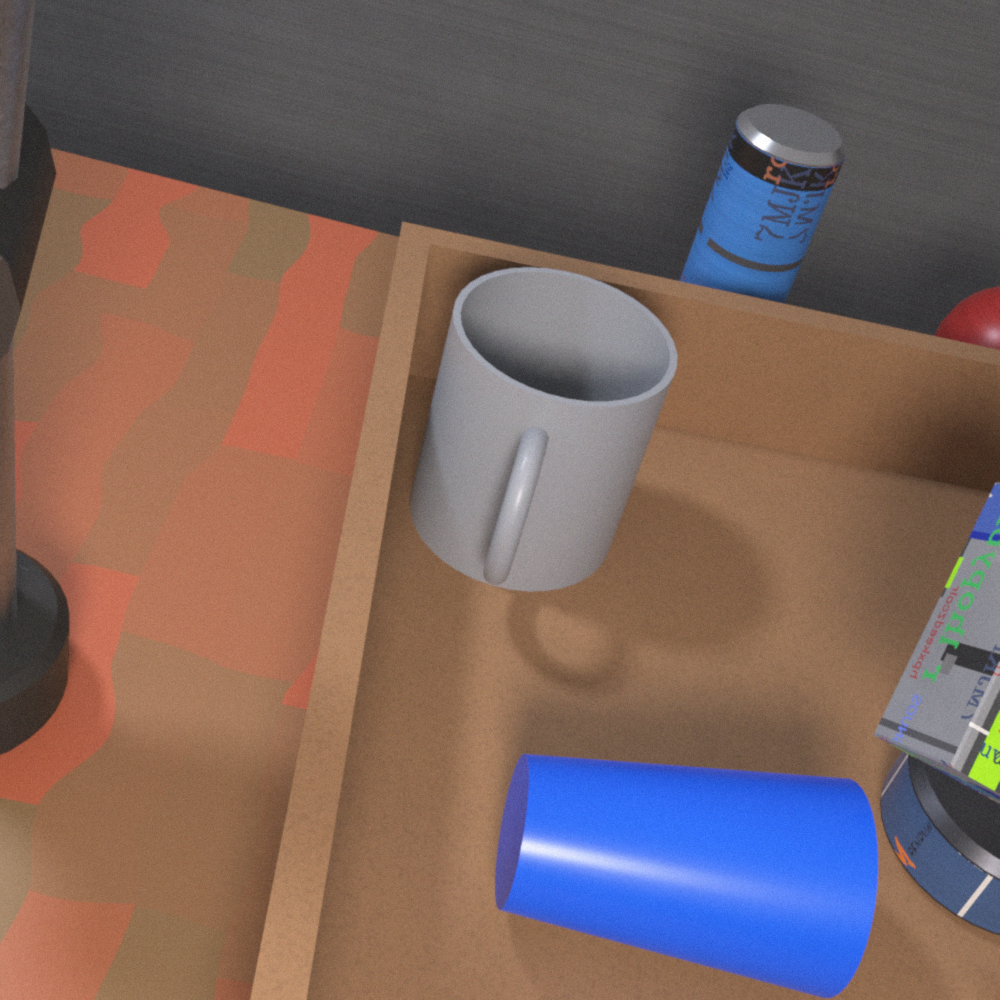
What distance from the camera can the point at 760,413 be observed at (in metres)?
0.68

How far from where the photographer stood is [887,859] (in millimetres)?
516

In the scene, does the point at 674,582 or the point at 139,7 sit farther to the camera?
the point at 139,7

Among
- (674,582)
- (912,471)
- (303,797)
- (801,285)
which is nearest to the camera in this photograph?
(303,797)

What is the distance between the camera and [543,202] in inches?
41.94

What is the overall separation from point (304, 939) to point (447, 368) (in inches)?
9.69

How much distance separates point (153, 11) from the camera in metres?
1.01

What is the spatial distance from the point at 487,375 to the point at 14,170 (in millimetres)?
204

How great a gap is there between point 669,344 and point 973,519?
21.6 cm

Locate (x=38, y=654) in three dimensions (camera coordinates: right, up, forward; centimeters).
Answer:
(-15.1, -5.0, 46.1)

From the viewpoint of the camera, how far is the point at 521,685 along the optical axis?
1.771 feet

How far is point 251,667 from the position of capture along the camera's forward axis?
0.52 meters

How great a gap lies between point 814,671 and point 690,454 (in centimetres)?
13.5

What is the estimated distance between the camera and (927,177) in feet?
3.33

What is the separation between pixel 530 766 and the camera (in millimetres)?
438

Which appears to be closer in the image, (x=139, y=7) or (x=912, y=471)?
(x=912, y=471)

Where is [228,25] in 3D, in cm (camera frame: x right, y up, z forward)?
(-19.3, 33.8, 100.6)
